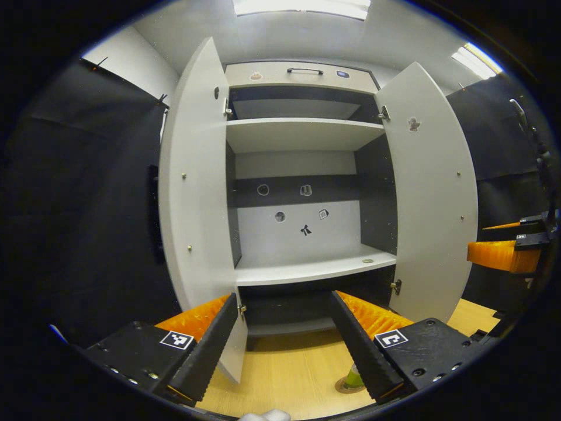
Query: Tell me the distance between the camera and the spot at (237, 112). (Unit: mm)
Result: 581 millimetres
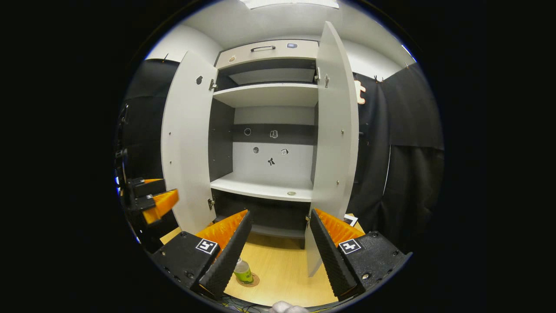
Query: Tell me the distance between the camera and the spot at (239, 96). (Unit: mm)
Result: 518 millimetres
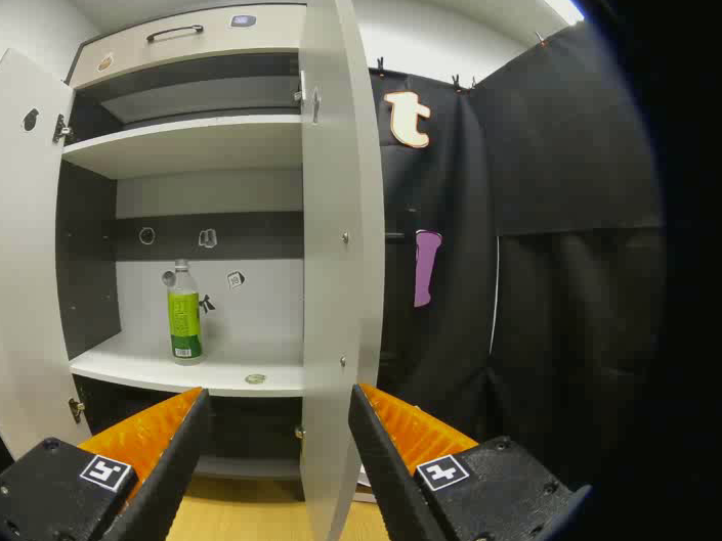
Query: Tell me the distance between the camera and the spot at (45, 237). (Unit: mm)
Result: 326 millimetres
